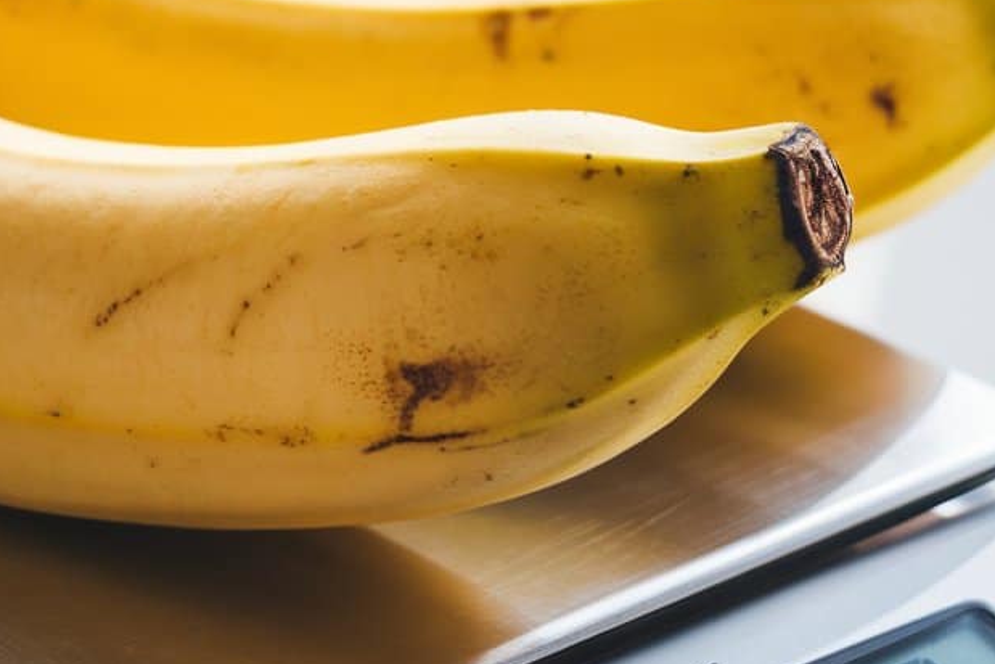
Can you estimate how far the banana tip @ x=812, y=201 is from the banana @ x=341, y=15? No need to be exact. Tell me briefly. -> 0.10 m or so.
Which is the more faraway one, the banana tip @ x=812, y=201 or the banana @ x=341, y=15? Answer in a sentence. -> The banana lies farther out.
